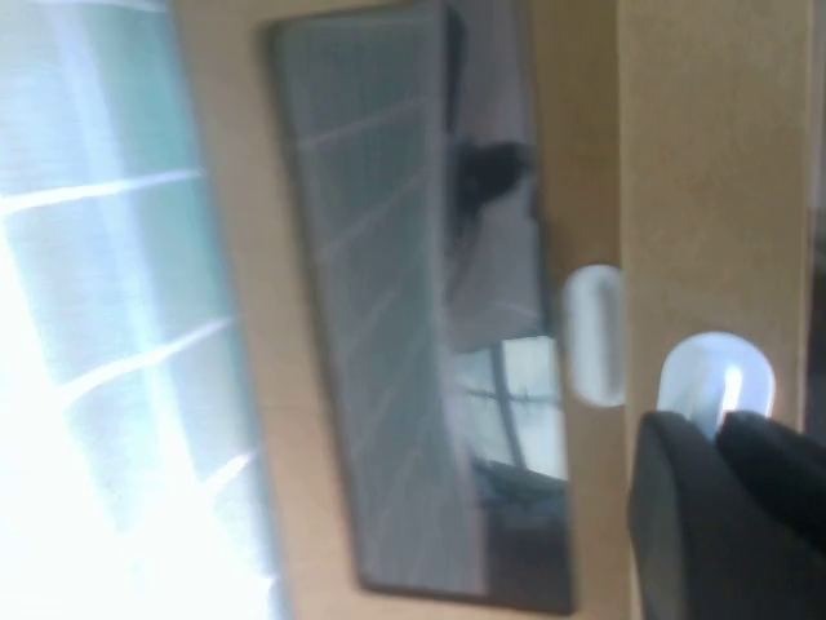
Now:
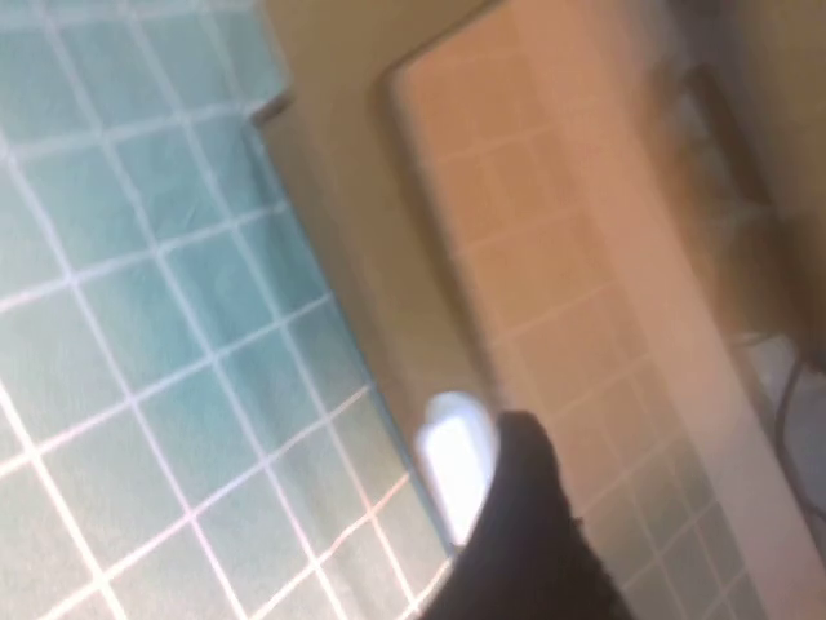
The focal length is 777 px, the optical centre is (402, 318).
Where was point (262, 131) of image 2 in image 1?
out of view
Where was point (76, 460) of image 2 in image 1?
out of view
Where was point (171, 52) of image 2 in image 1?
out of view
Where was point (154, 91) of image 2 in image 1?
out of view
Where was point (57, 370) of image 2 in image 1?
out of view
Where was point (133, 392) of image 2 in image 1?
out of view
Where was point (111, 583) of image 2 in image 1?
out of view
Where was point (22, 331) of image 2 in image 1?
out of view
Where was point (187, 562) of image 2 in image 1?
out of view
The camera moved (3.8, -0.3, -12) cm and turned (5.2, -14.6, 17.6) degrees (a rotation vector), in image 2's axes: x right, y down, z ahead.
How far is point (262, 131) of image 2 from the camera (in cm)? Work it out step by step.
Match in image 1: out of view, so can't triangulate
Depth ~ 36.0 cm
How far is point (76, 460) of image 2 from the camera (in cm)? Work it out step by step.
Match in image 1: out of view, so can't triangulate
Depth ~ 28.2 cm
